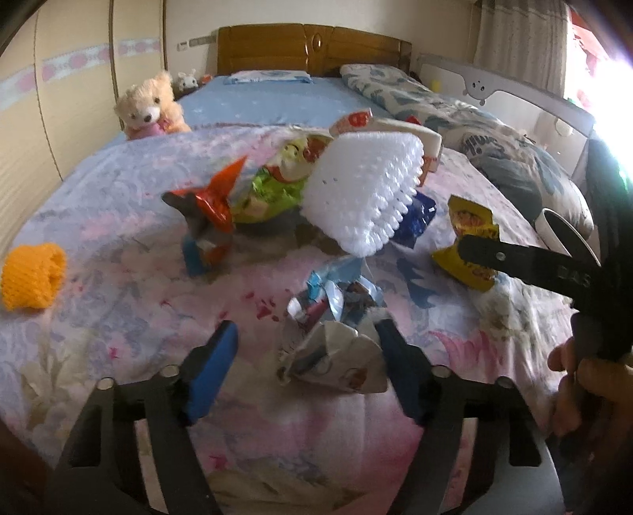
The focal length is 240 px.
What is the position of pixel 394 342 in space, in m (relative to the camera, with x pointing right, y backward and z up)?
(0.035, -0.088, -0.033)

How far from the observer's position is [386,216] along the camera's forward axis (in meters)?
0.139

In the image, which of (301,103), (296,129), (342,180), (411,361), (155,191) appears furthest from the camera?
(301,103)

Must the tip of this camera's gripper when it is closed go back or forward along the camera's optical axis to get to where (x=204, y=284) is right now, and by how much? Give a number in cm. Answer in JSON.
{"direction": "forward", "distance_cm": 2.9}

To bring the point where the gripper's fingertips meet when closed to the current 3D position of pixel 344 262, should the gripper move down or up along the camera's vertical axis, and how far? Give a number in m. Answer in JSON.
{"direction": "up", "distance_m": 0.034}

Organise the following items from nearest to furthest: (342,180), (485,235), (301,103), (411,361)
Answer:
(411,361), (342,180), (485,235), (301,103)

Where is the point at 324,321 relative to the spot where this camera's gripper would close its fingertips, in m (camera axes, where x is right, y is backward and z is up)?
(0.008, 0.035, 0.010)

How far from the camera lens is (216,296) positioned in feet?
0.501

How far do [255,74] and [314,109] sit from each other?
1.188 m

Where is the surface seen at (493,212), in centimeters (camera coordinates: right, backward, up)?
(25.7, -25.5, 6.5)

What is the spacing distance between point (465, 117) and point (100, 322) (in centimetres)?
122.7

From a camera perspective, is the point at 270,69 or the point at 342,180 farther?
the point at 270,69

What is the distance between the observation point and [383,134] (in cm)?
12.5

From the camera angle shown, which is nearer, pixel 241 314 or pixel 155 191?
pixel 241 314

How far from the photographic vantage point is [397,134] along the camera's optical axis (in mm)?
123

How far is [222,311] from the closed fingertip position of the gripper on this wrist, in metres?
0.054

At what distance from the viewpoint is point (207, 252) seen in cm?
15.5

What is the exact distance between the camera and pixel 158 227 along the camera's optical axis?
0.199 metres

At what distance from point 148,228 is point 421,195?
243 mm

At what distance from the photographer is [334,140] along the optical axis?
5.60 inches

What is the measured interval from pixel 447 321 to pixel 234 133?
415mm

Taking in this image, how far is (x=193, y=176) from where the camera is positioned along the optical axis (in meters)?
0.265

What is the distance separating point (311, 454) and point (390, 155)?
160 mm

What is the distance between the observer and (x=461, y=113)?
786 mm

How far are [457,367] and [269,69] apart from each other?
2.379 meters

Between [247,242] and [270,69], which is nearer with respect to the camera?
[247,242]

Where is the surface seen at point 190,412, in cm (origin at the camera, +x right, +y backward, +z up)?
(-3.7, -6.1, -4.9)
